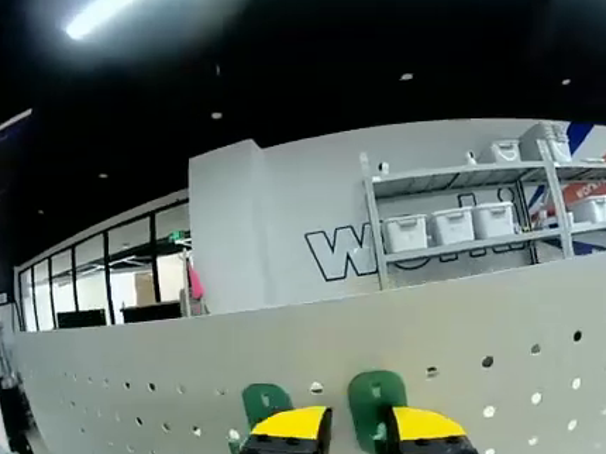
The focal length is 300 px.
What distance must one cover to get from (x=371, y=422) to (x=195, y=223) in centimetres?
292.4

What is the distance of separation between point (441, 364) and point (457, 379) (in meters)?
0.011

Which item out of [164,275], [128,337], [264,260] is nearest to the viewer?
[128,337]

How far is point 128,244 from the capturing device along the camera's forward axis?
386.8cm

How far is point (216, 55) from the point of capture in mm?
1846

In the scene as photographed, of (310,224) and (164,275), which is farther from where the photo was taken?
(164,275)

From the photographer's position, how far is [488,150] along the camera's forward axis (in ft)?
6.968

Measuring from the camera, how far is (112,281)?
3824 millimetres

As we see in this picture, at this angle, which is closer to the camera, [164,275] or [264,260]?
[264,260]

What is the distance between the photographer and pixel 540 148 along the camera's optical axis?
1818mm

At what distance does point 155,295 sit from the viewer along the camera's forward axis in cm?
352.5

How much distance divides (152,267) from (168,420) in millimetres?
4015

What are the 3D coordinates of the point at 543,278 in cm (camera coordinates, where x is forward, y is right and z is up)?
(9.9, 10.5, -2.0)

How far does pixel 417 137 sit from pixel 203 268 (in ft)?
7.875

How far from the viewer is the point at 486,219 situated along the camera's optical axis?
1878mm

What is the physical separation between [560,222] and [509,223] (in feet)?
1.516

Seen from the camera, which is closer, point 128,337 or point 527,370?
point 527,370

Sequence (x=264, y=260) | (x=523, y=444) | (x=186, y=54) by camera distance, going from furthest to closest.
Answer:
(x=264, y=260), (x=186, y=54), (x=523, y=444)

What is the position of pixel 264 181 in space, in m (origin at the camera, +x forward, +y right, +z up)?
(2.918, -0.387, 0.454)

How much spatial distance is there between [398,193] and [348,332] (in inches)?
98.45

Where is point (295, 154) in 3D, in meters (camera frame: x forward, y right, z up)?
(2.922, -0.090, 0.724)

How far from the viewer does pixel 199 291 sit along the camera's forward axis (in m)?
2.524

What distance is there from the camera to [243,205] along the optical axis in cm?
277.2
